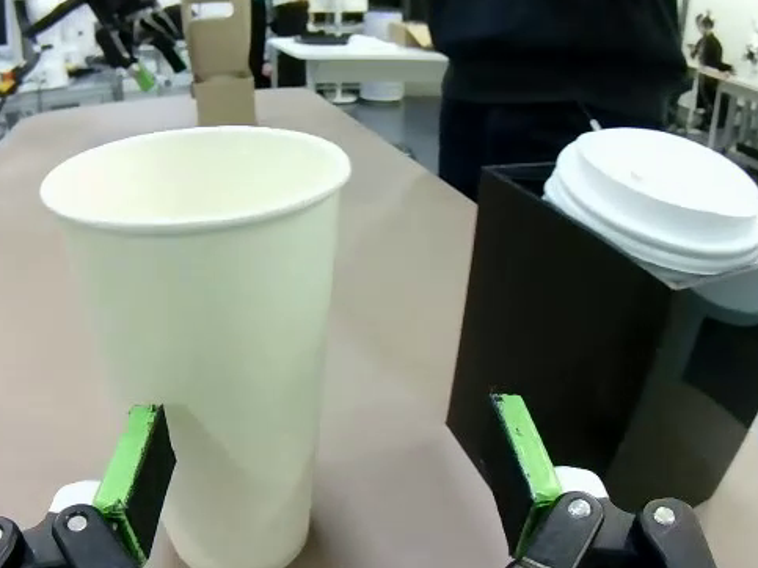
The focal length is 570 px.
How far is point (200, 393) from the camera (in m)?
0.149
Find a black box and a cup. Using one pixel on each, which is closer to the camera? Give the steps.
Black box: at (572, 336), depth ≈ 18.5 cm
Cup: at (203, 336), depth ≈ 13.9 cm
Comparison: 13.9 < 18.5
Answer: cup
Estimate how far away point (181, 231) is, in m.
0.123
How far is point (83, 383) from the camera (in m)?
0.325
